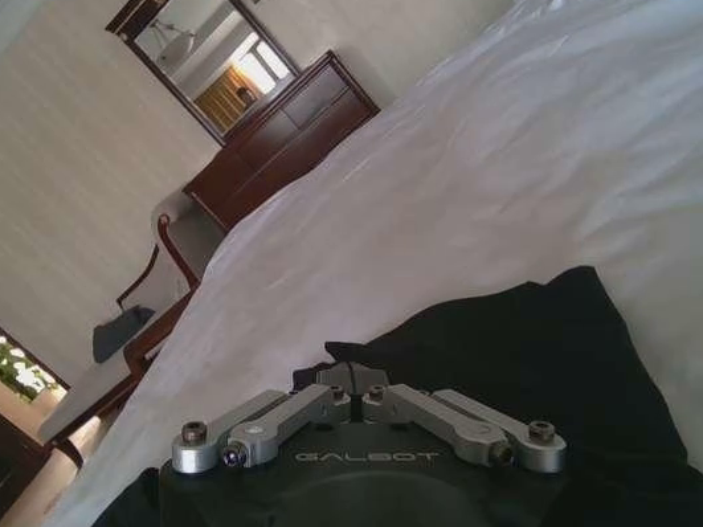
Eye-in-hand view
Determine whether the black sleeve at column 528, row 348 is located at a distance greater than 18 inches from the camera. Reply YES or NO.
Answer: NO
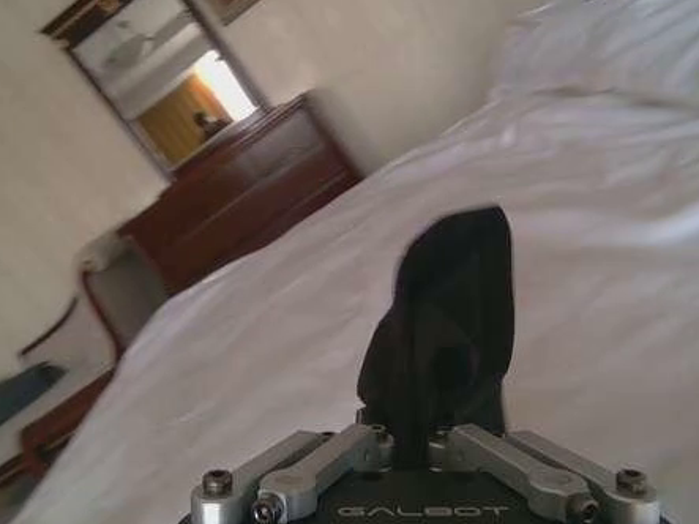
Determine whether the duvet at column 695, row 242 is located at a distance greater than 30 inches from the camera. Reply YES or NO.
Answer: NO
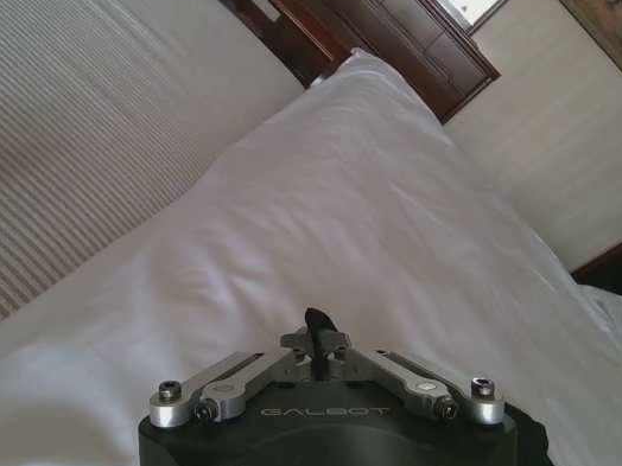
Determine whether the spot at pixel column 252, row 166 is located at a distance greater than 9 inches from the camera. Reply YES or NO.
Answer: YES
